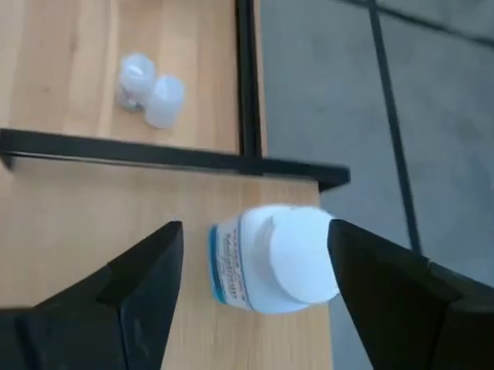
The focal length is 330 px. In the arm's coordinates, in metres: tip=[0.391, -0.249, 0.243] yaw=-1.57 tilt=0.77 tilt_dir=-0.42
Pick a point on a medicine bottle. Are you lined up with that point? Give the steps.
Medicine bottle: pixel (271, 269)
Going straight down, the gripper lands at: (144, 277)
Error right in the picture ≈ 0.016 m
Error up in the picture ≈ -0.008 m (as if seen from straight overhead; perspective puts the point's pixel above the landing spot)
Picture right, in the arm's axes = (cos(yaw), sin(yaw)) = (cos(-1.57), sin(-1.57)) = (0.001, -1.000)
Picture up, in the arm's axes = (-sin(yaw), cos(yaw)) = (1.000, 0.001)
Move = error right * picture right + error up * picture up = 0.016 * (0.001, -1.000) + (-0.008) * (1.000, 0.001) = (-0.008, -0.016) m
New position = tip + move = (0.391, -0.249) + (-0.008, -0.016) = (0.383, -0.265) m
Distance to move = sqrt((-0.008)^2 + (-0.016)^2) = 0.018 m
Lined up (within 0.02 m)? 0.018 < 0.02, so yes
